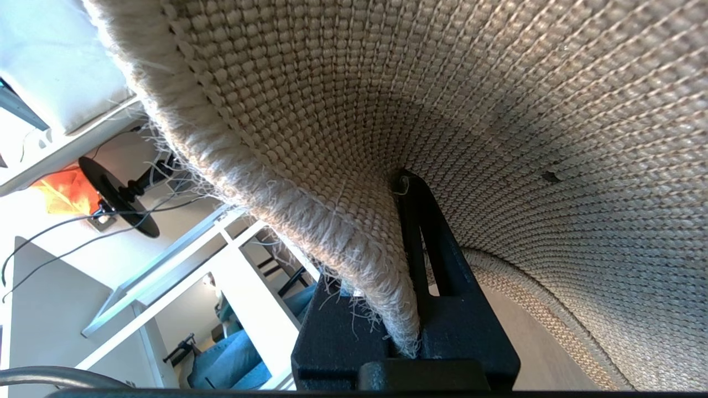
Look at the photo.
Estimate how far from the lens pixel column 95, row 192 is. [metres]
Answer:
~1.57 meters
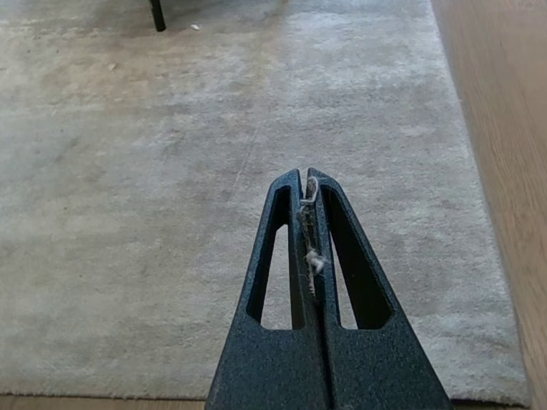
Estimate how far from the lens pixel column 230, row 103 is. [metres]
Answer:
~1.10 meters
